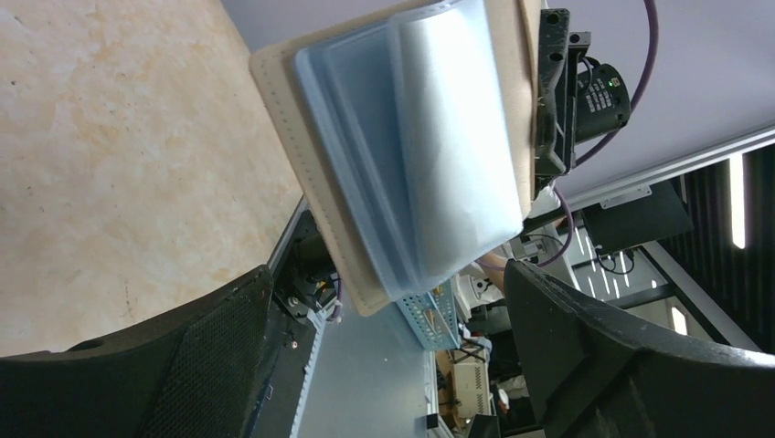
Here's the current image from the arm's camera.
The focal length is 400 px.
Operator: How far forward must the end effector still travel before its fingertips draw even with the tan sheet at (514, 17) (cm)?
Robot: approx. 7 cm
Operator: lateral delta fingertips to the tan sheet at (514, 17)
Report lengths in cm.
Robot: right by 5 cm
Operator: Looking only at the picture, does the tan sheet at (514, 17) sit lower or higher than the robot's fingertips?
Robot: higher
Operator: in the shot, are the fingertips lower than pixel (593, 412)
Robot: no
